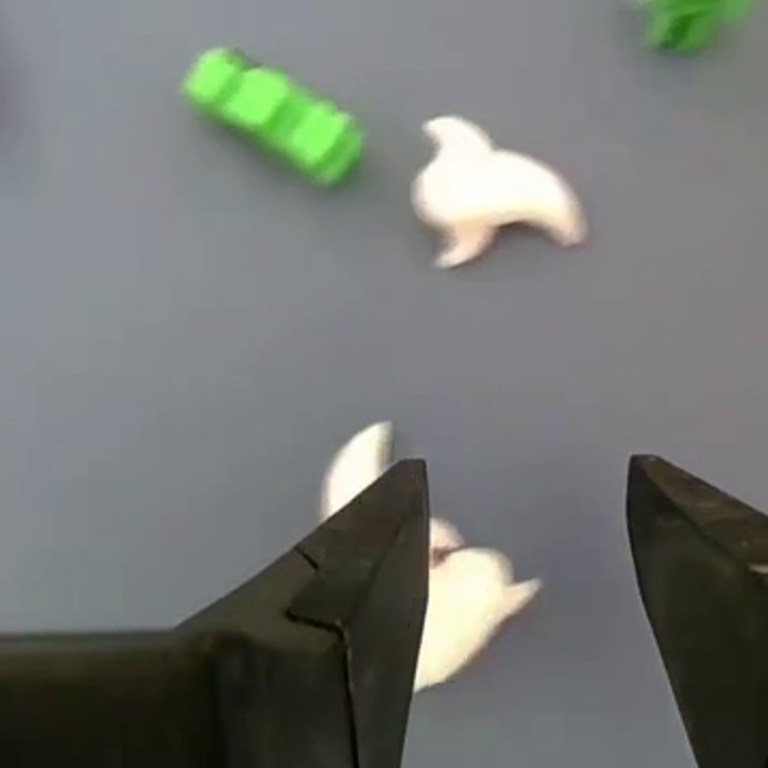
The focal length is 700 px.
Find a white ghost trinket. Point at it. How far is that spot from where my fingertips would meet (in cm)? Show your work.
Where the fingertips would meet: pixel (527, 504), depth ≈ 10.9 cm
White ghost trinket: pixel (485, 188), depth ≈ 12.9 cm
Ahead = object depth − fingertip depth = 12.9 − 10.9 = 2.0 cm
Right of the fingertips ≈ -0.6 cm
Down from the fingertips ≈ -5.5 cm
Distance = √(ahead² + right² + down²) = √(2.0² + (-0.6)² + (-5.5)²) = 5.9 cm
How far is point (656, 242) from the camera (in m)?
0.139
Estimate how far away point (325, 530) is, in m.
0.079
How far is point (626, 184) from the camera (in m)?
0.140
